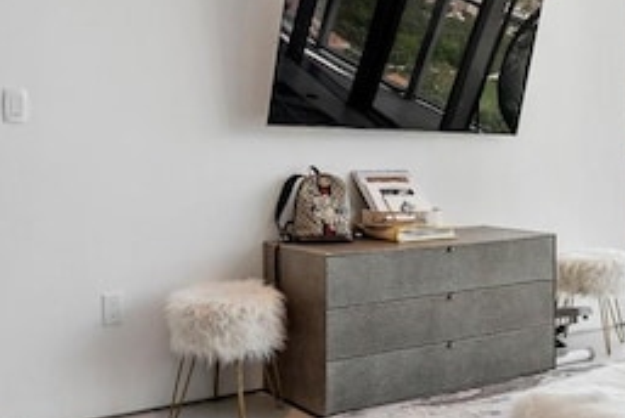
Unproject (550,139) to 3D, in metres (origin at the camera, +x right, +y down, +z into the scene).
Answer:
(1.26, -0.37, 4.37)

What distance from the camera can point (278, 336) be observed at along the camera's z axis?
321 cm

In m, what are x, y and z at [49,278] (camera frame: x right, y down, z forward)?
(-0.93, 0.24, 3.16)

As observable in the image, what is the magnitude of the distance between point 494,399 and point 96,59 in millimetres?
2003

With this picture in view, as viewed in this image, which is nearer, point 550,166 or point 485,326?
point 485,326

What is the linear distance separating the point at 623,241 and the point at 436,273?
173 centimetres

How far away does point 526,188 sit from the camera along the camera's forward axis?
14.2ft

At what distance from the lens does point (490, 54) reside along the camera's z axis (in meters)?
3.98

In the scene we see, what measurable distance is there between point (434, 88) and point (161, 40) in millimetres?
1267

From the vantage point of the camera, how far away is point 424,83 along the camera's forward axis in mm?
3810

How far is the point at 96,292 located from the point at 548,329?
1.93m

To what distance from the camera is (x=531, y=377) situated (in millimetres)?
3689

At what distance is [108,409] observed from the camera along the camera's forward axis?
3.32 m

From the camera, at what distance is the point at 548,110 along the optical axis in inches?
172

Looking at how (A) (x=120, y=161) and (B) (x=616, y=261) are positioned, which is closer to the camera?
(A) (x=120, y=161)

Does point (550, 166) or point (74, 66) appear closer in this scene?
point (74, 66)

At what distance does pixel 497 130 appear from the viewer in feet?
13.5

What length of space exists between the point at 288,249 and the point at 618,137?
2.22 meters

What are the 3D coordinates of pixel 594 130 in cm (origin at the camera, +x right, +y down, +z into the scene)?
(154, -43, 451)

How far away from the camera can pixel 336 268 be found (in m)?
3.17

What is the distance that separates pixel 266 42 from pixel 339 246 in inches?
35.7
